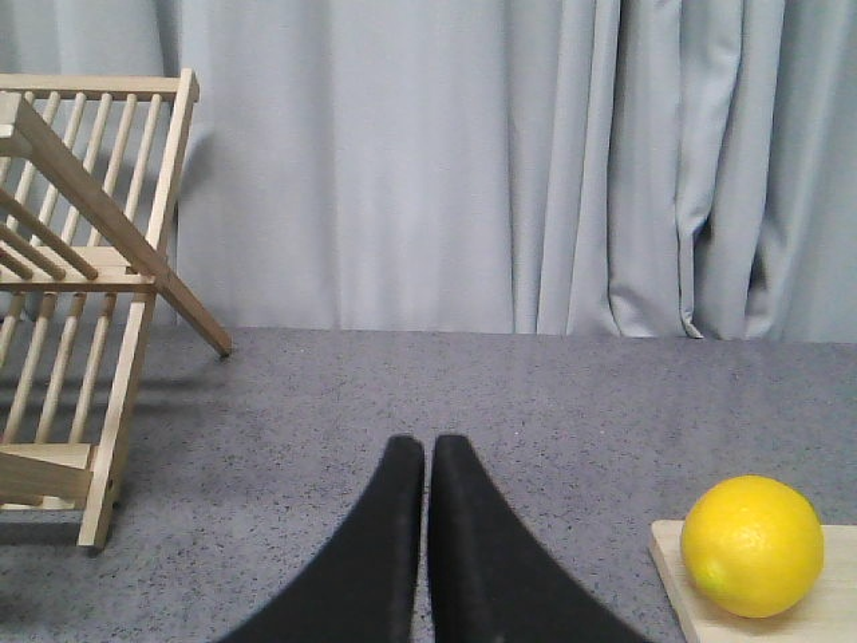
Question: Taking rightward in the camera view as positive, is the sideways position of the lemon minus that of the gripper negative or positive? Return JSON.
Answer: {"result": "positive"}

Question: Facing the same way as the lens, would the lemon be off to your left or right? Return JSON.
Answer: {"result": "right"}

